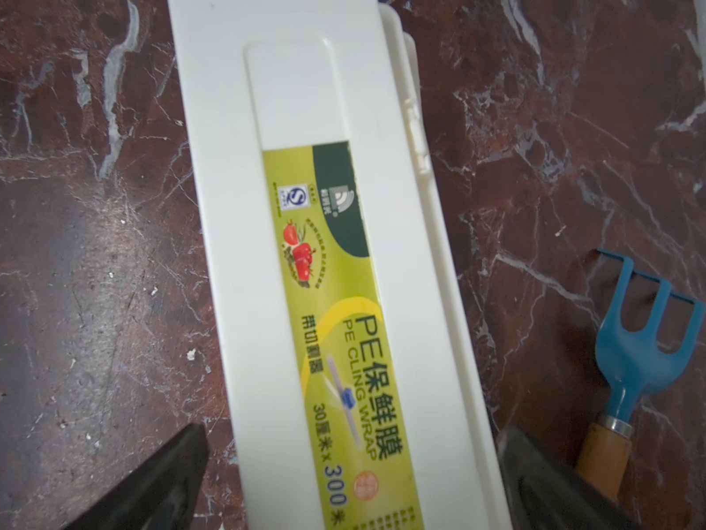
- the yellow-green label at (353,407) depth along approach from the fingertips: 0.006 meters
